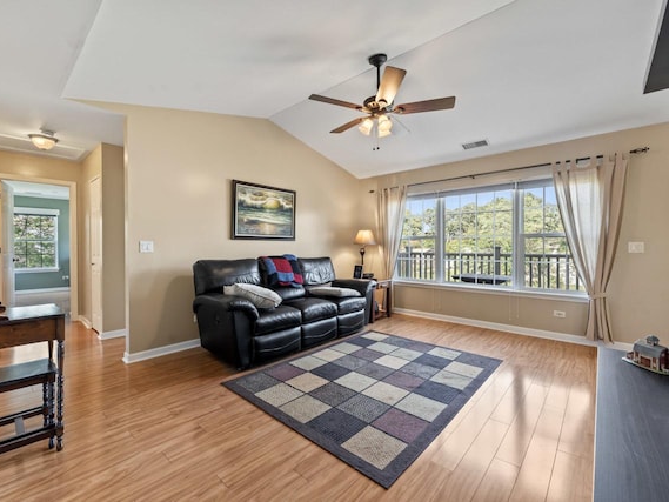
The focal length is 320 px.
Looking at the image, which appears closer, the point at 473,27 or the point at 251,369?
the point at 473,27

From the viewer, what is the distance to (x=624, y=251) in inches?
141

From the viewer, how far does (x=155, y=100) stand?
3138 mm

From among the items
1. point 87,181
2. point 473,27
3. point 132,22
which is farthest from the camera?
point 87,181

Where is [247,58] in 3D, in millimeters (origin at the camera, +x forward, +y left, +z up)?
(2566, 709, 1562)

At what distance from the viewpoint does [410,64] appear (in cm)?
292

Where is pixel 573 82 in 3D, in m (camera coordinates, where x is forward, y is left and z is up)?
(2.95, -2.19, 1.55)

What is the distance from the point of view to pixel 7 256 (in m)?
4.21

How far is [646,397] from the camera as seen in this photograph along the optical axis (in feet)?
4.28

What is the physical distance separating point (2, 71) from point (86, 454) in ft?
8.97

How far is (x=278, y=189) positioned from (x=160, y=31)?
2.47 meters

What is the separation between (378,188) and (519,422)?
428 cm

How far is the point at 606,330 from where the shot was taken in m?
3.63

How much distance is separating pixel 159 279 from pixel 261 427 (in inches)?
84.1

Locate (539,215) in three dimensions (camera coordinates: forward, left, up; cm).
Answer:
(421, -268, 46)

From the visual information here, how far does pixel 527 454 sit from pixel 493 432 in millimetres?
230

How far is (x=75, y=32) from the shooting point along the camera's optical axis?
198cm

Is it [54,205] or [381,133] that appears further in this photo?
[54,205]

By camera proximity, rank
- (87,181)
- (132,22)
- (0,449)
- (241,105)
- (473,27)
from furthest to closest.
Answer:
(87,181) → (241,105) → (473,27) → (132,22) → (0,449)

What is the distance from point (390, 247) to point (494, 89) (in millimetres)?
2819

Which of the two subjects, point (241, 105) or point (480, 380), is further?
point (241, 105)

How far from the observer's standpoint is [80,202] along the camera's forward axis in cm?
460

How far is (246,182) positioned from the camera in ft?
13.5
